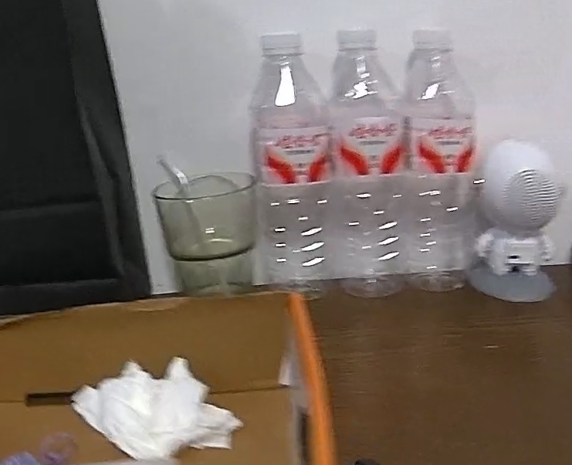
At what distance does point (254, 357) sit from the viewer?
14.23 inches

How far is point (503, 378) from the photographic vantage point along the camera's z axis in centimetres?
37.4

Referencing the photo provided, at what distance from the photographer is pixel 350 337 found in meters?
0.44

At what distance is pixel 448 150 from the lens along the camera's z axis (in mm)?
462

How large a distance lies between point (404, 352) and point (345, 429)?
0.10m

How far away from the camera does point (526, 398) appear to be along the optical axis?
35.1 centimetres

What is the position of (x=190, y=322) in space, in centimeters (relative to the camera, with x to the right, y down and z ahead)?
(-5.9, 5.6, 35.0)

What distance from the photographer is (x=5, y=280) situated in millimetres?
412

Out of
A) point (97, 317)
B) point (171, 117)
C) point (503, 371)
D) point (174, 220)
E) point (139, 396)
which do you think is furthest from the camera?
point (171, 117)

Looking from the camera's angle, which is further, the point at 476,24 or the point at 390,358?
the point at 476,24

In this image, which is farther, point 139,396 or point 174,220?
point 174,220

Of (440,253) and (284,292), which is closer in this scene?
(284,292)

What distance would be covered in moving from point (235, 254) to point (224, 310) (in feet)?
0.41

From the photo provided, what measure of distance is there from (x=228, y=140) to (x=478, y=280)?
258 mm

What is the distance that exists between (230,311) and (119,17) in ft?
0.93

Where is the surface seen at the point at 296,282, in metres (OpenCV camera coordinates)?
(0.010, 0.044, 0.508)

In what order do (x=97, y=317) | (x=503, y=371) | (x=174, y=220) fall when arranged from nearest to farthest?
(x=97, y=317), (x=503, y=371), (x=174, y=220)

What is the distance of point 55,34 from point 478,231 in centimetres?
38.7

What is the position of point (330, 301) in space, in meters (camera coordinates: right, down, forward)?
(0.039, 0.059, 0.497)

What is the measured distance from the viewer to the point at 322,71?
485 mm

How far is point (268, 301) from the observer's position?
1.144 ft

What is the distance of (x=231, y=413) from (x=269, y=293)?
7.9 cm

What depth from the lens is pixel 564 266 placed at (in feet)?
1.81
